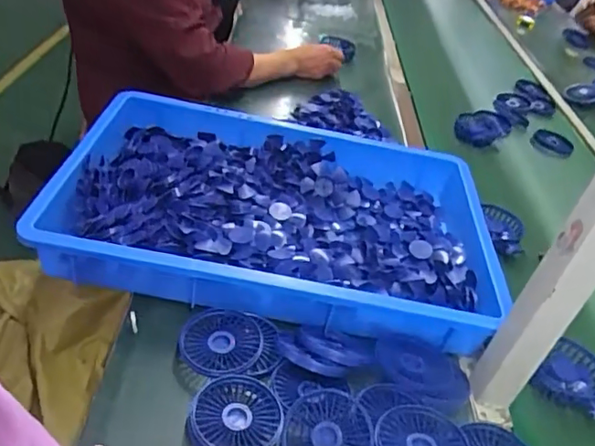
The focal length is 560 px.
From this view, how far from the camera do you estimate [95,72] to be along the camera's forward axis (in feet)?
3.86

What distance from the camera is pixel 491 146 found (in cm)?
112.1

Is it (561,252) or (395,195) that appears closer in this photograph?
(561,252)

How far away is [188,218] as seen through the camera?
68.4 cm

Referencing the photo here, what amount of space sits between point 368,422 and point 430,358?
4.94 inches

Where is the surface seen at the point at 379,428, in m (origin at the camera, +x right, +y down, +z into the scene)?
(0.078, 0.195, 0.532)

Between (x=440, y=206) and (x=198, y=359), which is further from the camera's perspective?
(x=440, y=206)

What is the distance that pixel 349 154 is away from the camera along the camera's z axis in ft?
2.82

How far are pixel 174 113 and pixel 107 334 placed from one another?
554mm

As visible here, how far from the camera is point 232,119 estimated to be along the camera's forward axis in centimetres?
84.0

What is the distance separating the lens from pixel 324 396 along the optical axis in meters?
0.56

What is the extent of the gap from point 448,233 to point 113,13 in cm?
71.0

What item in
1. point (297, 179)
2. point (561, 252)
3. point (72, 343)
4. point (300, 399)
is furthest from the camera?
point (72, 343)

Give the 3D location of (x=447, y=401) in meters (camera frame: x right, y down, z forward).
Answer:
(0.152, 0.181, 0.569)

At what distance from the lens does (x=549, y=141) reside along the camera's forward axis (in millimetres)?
1126

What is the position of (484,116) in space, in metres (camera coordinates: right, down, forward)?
(0.386, -0.220, 1.161)

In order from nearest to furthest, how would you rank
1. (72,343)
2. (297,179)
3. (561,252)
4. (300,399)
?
1. (561,252)
2. (300,399)
3. (297,179)
4. (72,343)

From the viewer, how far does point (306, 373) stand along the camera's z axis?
0.58 meters

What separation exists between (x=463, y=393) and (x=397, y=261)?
18.3cm

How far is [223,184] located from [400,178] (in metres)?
0.28

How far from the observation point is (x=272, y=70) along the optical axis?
44.86 inches

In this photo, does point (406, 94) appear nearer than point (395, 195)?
No

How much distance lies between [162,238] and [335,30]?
2.828 feet
